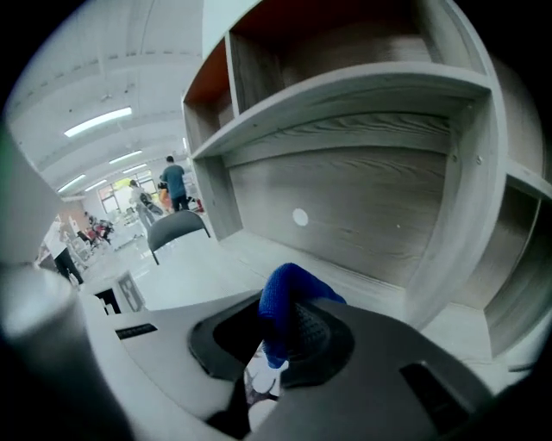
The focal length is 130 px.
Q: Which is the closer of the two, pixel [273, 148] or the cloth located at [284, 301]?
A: The cloth located at [284, 301]
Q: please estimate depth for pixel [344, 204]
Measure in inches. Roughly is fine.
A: 10 inches
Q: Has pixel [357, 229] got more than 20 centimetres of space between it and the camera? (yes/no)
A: Yes
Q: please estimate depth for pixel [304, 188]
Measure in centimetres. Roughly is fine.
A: 31 centimetres
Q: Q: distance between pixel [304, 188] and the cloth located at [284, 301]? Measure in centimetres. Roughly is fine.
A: 28 centimetres
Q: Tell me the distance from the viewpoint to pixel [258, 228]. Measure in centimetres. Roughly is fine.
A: 51 centimetres
